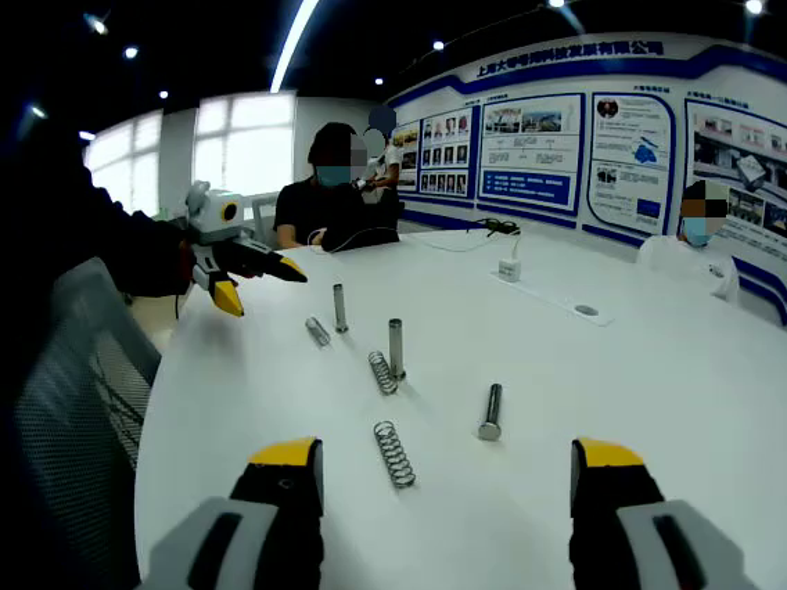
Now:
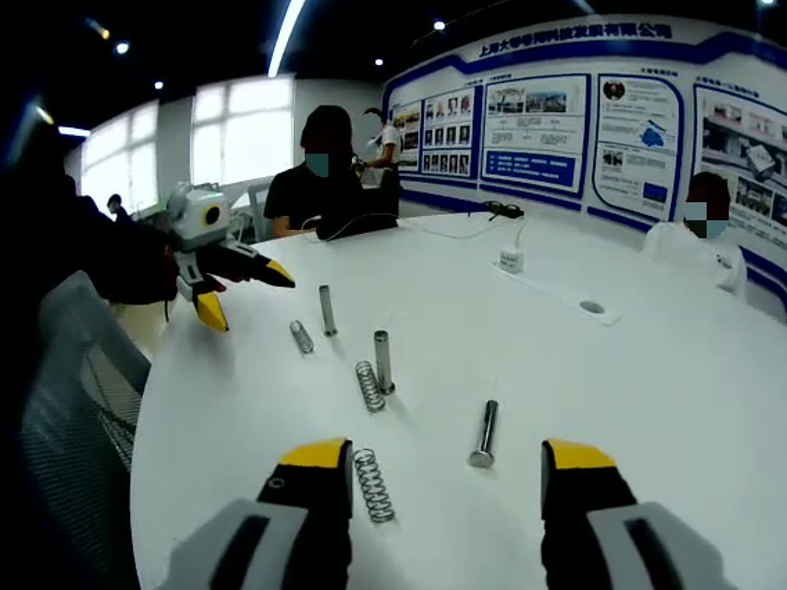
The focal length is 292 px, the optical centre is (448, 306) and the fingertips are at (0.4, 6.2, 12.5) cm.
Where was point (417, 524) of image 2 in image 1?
[432, 492]
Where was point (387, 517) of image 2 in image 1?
[407, 483]
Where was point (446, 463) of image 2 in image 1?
[456, 437]
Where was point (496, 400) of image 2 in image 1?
[500, 383]
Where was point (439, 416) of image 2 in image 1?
[448, 398]
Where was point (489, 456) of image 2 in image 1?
[497, 428]
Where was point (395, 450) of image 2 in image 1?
[409, 427]
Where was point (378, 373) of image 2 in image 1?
[391, 361]
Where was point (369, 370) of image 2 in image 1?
[381, 359]
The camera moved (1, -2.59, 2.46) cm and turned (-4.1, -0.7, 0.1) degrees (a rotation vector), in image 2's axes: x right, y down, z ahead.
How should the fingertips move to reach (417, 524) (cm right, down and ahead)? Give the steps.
Match in image 1: (432, 492)
Lens distortion: too large to triangulate
Estimated depth ≈ 13.8 cm
Right of the camera ≈ -1.8 cm
Down from the camera ≈ 12.9 cm
Offset = (right, down, depth) - fingertips = (-1.8, 12.9, 13.8) - (0.4, 6.2, 12.5) = (-2.2, 6.7, 1.3) cm
Between the fingers? no
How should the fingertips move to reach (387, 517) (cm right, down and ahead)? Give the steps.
Match in image 1: (407, 483)
Lens distortion: too large to triangulate
Estimated depth ≈ 13.9 cm
Right of the camera ≈ -3.6 cm
Down from the camera ≈ 12.6 cm
Offset = (right, down, depth) - fingertips = (-3.6, 12.6, 13.9) - (0.4, 6.2, 12.5) = (-4.0, 6.4, 1.4) cm
Between the fingers? no
